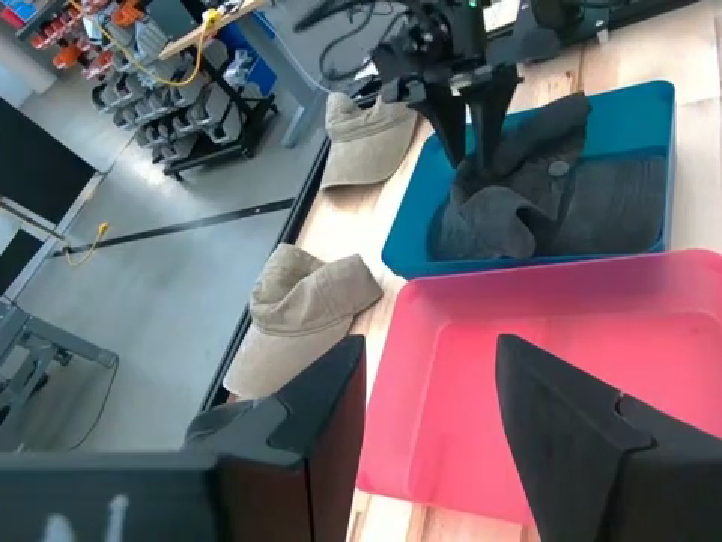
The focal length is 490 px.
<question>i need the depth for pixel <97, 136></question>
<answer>5.544 metres</answer>
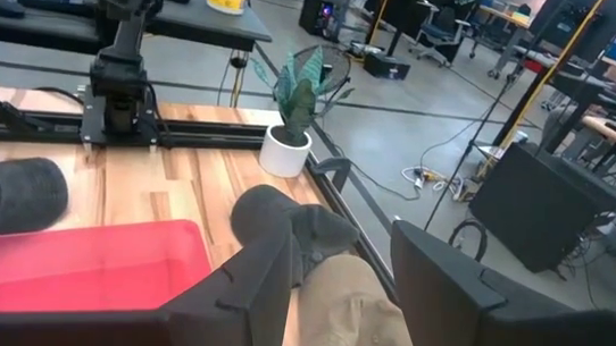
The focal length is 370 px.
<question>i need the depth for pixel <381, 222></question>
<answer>2.299 metres</answer>
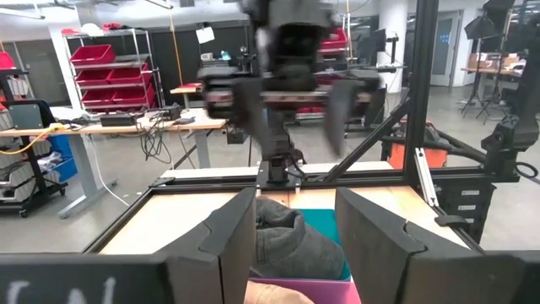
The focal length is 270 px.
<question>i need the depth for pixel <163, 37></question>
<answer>5.066 metres</answer>
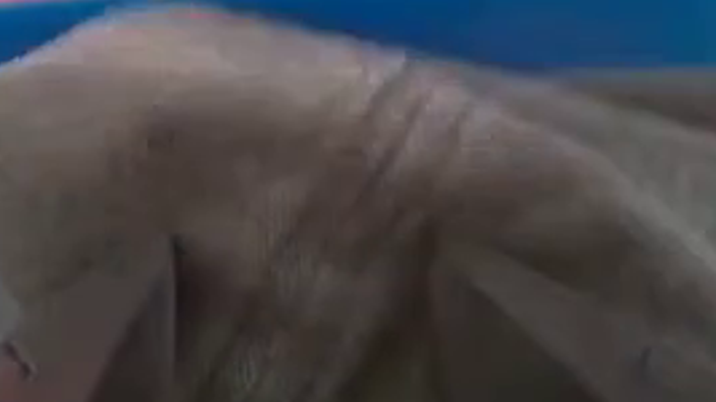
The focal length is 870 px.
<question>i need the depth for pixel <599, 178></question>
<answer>0.113 metres</answer>
